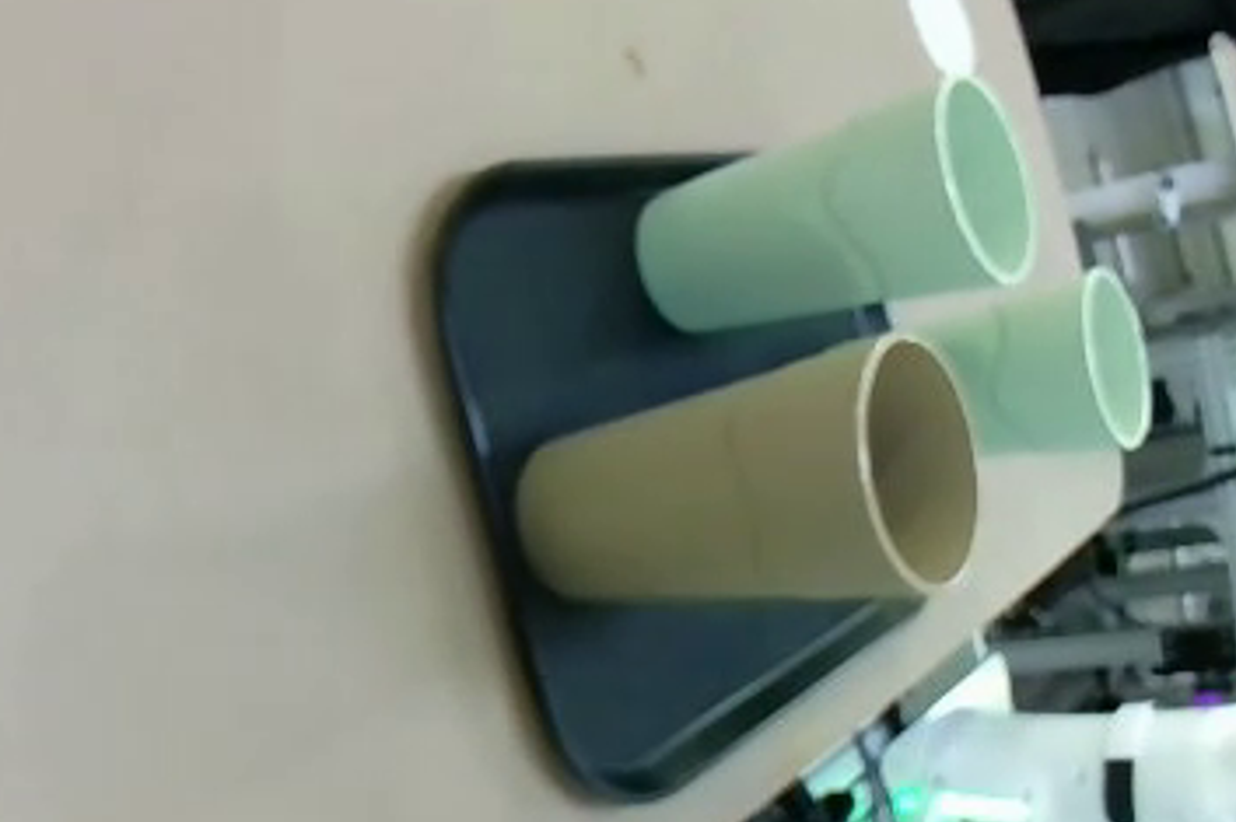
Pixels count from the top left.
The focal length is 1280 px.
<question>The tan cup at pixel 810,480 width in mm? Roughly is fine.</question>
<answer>73mm or so.</answer>
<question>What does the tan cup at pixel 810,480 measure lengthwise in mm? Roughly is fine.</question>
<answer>It measures roughly 168mm.</answer>
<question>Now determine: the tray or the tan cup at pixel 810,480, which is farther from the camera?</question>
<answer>I think the tray.</answer>
